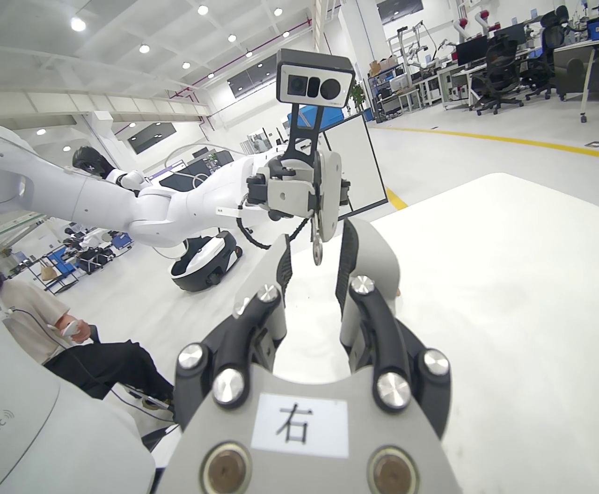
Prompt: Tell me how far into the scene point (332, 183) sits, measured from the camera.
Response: About 8.1 in

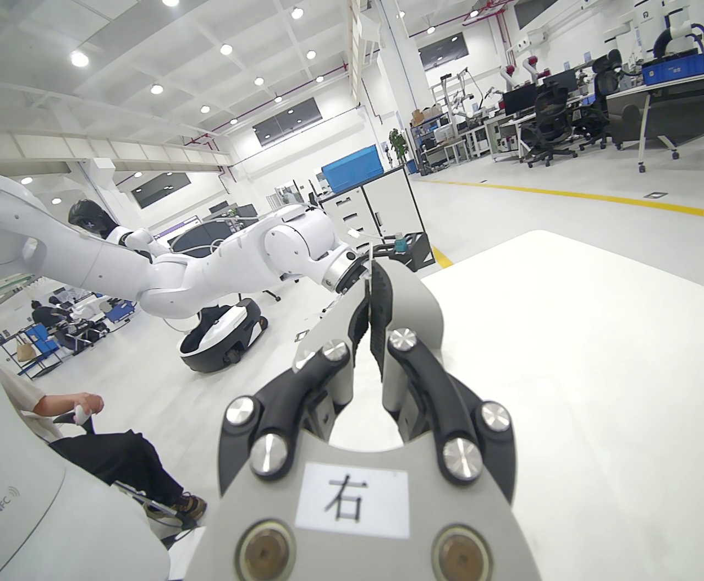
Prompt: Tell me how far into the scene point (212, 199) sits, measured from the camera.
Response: About 263.0 in

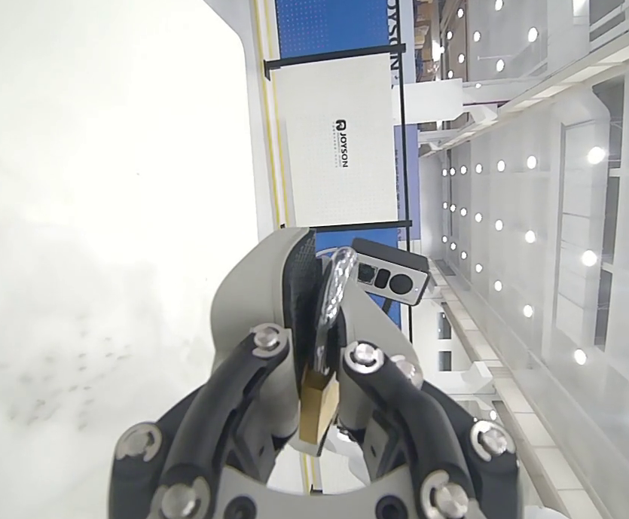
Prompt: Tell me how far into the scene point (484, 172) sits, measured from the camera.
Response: About 319.0 in

